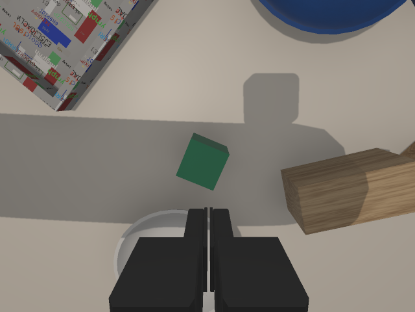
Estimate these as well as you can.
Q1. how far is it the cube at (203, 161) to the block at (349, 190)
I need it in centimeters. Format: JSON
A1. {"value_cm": 10.5}

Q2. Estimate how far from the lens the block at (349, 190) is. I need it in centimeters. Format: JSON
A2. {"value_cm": 17.1}

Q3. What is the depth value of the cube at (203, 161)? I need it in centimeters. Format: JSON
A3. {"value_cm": 18.2}

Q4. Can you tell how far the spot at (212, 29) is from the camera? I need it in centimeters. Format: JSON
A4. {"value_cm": 18.9}

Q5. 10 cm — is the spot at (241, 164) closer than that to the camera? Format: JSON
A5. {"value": false}

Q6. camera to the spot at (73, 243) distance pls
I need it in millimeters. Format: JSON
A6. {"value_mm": 233}

